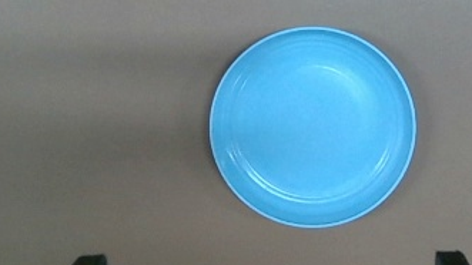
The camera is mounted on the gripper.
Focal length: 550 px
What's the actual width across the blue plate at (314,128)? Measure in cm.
About 19.7 centimetres
